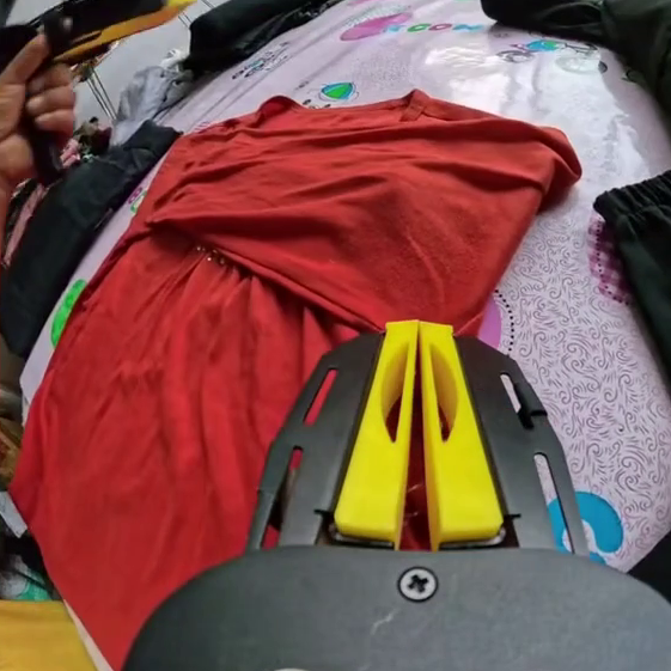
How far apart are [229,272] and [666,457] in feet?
1.191

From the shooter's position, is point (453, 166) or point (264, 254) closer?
point (453, 166)

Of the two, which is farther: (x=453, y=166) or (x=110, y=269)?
(x=110, y=269)

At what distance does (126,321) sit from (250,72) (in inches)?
28.98

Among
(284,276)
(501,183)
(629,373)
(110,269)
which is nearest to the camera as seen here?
(629,373)

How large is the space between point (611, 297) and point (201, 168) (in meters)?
0.516

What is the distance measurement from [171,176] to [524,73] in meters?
0.544

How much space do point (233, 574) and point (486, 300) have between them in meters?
0.188

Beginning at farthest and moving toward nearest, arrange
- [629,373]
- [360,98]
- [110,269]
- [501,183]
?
1. [110,269]
2. [360,98]
3. [501,183]
4. [629,373]

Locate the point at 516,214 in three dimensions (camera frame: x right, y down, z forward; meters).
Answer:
(0.117, -0.081, 0.191)

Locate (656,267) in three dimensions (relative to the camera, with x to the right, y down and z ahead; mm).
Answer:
(191, -41, 138)

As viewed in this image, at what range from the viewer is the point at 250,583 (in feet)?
0.154

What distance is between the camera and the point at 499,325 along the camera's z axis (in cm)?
18.7

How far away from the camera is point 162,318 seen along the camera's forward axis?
34.8cm

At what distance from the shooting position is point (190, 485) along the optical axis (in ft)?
0.804

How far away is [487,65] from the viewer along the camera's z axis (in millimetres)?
308

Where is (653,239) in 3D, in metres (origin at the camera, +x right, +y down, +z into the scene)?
(0.195, -0.060, 0.140)

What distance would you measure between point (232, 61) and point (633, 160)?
1.184 meters

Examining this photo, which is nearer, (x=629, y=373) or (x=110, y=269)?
(x=629, y=373)

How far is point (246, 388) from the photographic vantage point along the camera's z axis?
254 mm

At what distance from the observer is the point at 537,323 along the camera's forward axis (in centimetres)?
17.5

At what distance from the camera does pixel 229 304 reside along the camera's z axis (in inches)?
11.43

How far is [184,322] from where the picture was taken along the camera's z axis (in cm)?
31.9
